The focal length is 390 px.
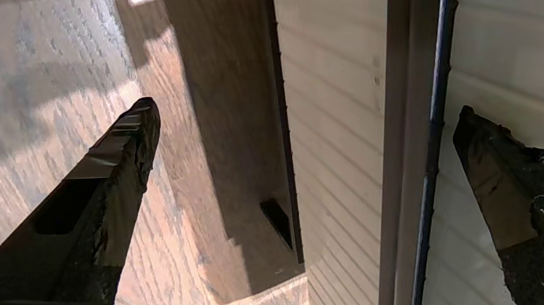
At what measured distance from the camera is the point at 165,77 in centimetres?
36.3

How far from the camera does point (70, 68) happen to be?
32.7 cm

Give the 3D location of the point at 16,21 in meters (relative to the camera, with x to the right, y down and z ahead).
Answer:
(-0.197, -0.101, 0.297)

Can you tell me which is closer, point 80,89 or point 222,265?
point 80,89

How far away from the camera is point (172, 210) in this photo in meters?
0.435

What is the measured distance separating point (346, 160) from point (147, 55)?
0.696 ft

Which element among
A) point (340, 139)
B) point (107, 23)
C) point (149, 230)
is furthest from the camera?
point (149, 230)

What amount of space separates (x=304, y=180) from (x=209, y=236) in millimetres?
204

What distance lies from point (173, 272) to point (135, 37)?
0.924 feet

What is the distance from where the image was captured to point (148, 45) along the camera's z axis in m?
0.344

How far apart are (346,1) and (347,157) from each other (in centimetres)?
9.1

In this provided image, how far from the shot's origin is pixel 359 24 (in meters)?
0.179

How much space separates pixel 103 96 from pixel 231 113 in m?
0.124

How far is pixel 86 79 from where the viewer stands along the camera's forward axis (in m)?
0.337

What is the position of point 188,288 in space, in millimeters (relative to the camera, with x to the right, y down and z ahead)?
(-106, 172, 499)

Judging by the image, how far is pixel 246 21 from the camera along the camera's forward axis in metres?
0.368

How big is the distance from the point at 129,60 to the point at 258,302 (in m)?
0.388

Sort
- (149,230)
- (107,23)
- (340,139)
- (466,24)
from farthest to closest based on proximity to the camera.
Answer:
(149,230)
(107,23)
(340,139)
(466,24)

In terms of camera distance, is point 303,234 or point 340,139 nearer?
point 340,139

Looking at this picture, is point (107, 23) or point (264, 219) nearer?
point (107, 23)

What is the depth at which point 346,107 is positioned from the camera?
0.706 ft

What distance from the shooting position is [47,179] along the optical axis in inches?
14.27

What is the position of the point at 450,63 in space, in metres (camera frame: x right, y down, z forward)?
(0.067, -0.034, 0.146)
